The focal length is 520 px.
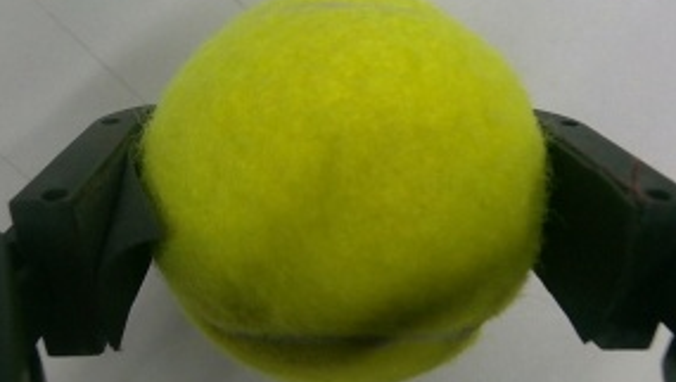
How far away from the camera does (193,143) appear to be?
63 millimetres

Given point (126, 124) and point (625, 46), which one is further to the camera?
point (625, 46)

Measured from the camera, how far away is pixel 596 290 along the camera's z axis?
3.27 inches

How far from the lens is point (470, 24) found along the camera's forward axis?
0.414ft

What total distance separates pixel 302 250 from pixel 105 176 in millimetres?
38

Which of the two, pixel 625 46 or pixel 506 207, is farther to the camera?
pixel 625 46

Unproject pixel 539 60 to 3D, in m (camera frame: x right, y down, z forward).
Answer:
(0.051, -0.033, 0.131)

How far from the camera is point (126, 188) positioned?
8.0 centimetres

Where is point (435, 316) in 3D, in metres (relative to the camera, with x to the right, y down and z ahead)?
(0.012, 0.015, 0.063)

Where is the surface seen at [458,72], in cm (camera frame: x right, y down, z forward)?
(1.5, -1.5, 6.3)

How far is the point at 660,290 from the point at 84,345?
86 millimetres

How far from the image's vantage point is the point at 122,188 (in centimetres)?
8.0

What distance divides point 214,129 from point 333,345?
31 millimetres

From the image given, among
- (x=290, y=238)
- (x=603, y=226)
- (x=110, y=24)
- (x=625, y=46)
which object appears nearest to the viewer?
(x=290, y=238)

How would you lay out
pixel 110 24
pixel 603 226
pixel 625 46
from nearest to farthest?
pixel 603 226 < pixel 110 24 < pixel 625 46

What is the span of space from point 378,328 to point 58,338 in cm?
4.9

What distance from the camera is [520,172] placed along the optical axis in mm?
67

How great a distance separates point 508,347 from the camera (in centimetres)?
14.3

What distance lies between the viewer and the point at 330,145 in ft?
0.185

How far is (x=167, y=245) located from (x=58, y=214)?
0.016 metres

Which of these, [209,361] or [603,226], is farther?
[209,361]

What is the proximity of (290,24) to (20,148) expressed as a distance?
0.081m

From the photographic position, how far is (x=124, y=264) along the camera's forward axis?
0.079 m
